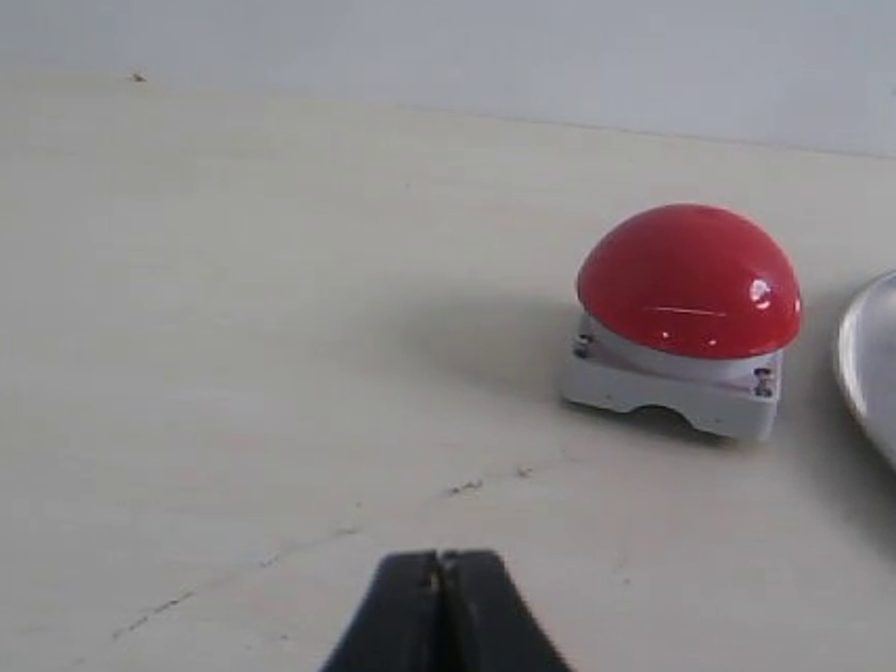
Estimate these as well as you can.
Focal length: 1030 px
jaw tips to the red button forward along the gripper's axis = 23.2 cm.
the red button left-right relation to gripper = Right.
